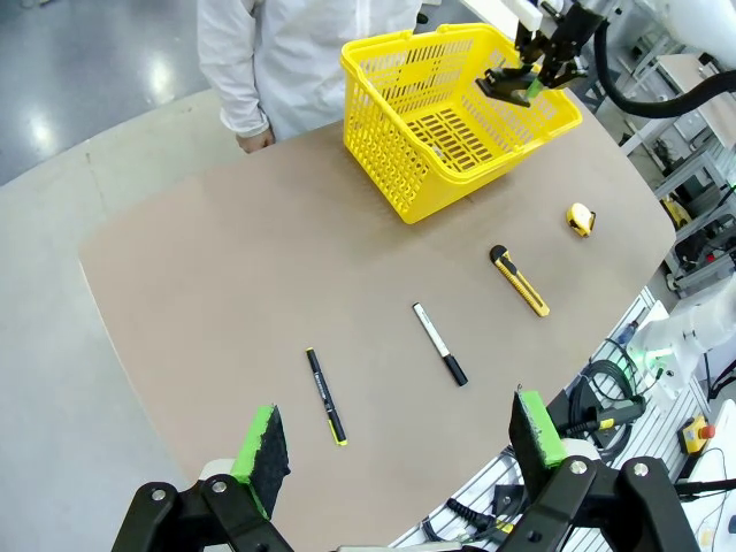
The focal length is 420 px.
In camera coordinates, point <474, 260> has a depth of 66 centimetres.
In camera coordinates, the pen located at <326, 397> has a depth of 52 centimetres.
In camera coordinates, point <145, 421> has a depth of 115 centimetres.
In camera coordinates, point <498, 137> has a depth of 74 centimetres.
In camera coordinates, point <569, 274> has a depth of 71 centimetres.
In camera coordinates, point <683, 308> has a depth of 187 centimetres.
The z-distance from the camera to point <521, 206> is 74 centimetres.
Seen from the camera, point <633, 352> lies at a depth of 86 centimetres.
